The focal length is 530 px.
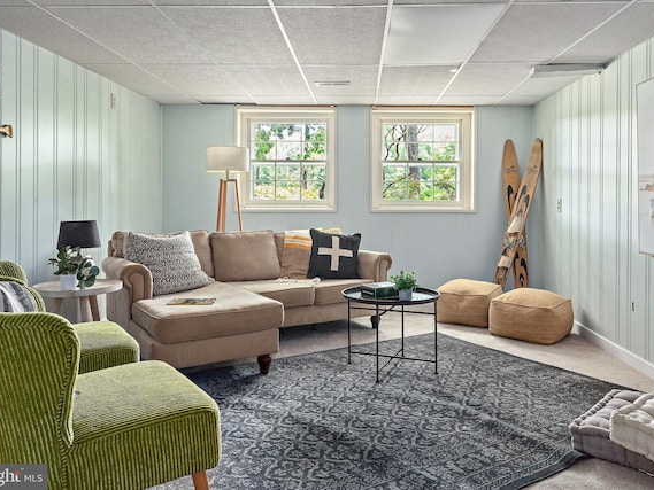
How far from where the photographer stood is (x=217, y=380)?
3232mm

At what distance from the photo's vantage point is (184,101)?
18.1 feet

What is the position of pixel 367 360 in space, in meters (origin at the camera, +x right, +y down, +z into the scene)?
(0.28, 0.81, 3.64)

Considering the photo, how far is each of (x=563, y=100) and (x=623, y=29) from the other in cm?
167

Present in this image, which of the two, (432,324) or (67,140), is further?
(432,324)

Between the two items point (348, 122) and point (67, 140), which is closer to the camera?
point (67, 140)

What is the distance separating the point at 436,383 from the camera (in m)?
3.13

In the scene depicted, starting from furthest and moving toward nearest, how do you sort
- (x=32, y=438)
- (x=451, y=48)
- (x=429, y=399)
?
(x=451, y=48) > (x=429, y=399) > (x=32, y=438)

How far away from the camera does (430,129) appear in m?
5.83

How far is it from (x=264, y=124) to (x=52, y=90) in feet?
7.90

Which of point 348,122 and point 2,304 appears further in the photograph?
point 348,122

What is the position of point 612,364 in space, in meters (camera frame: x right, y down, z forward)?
(1.97, 0.83, 3.60)

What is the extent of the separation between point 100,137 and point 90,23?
57.2 inches

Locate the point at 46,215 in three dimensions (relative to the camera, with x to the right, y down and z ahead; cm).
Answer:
(-199, -21, 376)

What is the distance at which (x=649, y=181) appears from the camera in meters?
3.31

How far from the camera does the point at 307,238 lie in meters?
4.89

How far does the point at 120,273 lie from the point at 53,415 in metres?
2.14

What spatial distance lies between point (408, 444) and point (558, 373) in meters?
1.51

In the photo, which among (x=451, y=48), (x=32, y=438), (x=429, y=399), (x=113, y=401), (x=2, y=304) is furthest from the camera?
(x=451, y=48)

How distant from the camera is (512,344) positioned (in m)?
4.10

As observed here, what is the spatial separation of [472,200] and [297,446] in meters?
4.05

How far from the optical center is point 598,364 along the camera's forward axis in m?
3.59

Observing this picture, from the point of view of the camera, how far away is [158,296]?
375 centimetres
